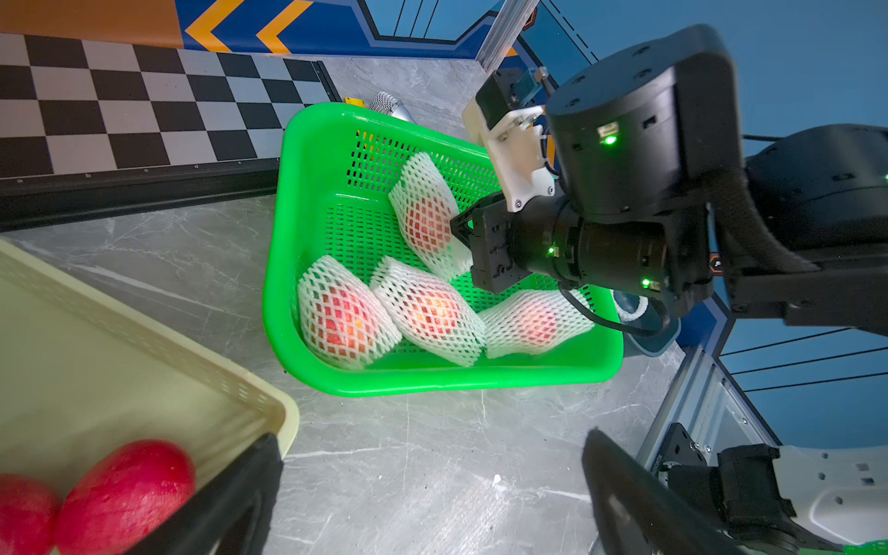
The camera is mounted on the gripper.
1. From the middle of the image, which direction, left or right, should a sideways sweep go so that it reaches the border having never met the beige basket at (106, 380)?
right
2. For a narrow frame that holds only half the photo, left or right, which half should go in so the part of the beige basket at (106, 380) is included?
left
